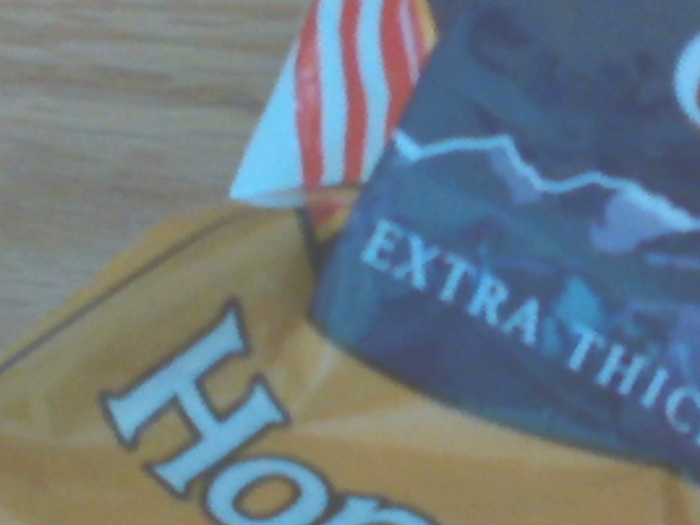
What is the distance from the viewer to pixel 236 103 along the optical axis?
0.196 m

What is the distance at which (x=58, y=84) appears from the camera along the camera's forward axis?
0.199m

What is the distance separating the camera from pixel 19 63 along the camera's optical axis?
0.655 feet

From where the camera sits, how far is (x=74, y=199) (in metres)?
0.196

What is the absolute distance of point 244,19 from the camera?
0.647ft

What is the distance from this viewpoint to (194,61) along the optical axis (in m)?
0.197

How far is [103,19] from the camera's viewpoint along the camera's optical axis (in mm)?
199

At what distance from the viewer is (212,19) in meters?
0.198

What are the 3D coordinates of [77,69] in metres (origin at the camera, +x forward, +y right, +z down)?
(0.199, -0.034, -0.024)

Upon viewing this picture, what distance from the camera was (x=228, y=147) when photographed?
0.640 feet
